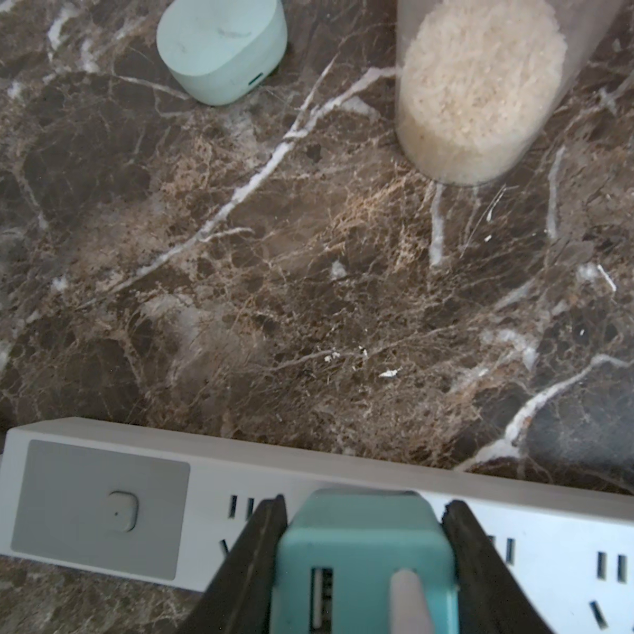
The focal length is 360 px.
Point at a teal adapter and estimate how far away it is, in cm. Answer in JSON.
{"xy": [362, 548], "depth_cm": 7.6}
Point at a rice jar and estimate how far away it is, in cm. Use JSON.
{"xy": [478, 93], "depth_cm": 11.8}
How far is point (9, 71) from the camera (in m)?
0.191
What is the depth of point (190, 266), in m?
0.171
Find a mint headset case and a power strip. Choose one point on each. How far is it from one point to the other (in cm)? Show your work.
Mint headset case: at (222, 48), depth ~ 15.4 cm
Power strip: at (628, 532), depth ~ 11.7 cm
Offset across the image ~ 23.1 cm
Depth offset = 15.4 - 11.7 = 3.7 cm
Straight-line distance = sqrt(offset across the image**2 + depth offset**2) = sqrt(23.1**2 + 3.7**2) = 23.4 cm
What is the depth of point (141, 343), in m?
0.169
